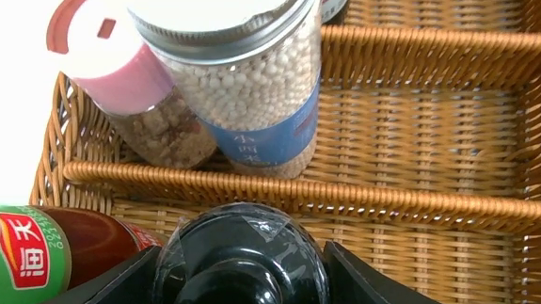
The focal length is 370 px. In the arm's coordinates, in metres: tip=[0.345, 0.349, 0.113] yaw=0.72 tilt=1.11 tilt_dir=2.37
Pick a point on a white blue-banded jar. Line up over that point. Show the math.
White blue-banded jar: at (236, 40)
Where the gripper would land: (243, 252)
Gap right in the image ≈ 0.012 m
Gap up in the image ≈ 0.047 m
Image right, in the arm's axes = (cos(yaw), sin(yaw)) = (cos(0.72), sin(0.72)) = (0.752, 0.659)
Image up, in the arm's axes = (-sin(yaw), cos(yaw)) = (-0.659, 0.752)
Move = gap right × image right + gap up × image up = 0.012 × (0.752, 0.659) + 0.047 × (-0.659, 0.752) = (-0.022, 0.043) m
New position = tip + move = (0.345, 0.349) + (-0.022, 0.043) = (0.323, 0.392) m
Distance to move = √((-0.022)² + 0.043²) = 0.048 m
Already lined up (within 0.02 m)? 0.048 ≥ 0.02, so no
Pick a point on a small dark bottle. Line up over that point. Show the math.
Small dark bottle: at (240, 302)
Where the gripper would land: (243, 252)
Gap right in the image ≈ 0.010 m
Gap up in the image ≈ -0.018 m
Image right, in the arm's axes = (cos(yaw), sin(yaw)) = (cos(0.72), sin(0.72)) = (0.752, 0.659)
Image up, in the arm's axes = (-sin(yaw), cos(yaw)) = (-0.659, 0.752)
Move = gap right × image right + gap up × image up = 0.010 × (0.752, 0.659) + (-0.018) × (-0.659, 0.752) = (0.019, -0.007) m
New position = tip + move = (0.345, 0.349) + (0.019, -0.007) = (0.364, 0.342) m
Distance to move = √(0.019² + (-0.007)²) = 0.02025 m
Already lined up (within 0.02 m)? 0.02025 ≥ 0.02, so no
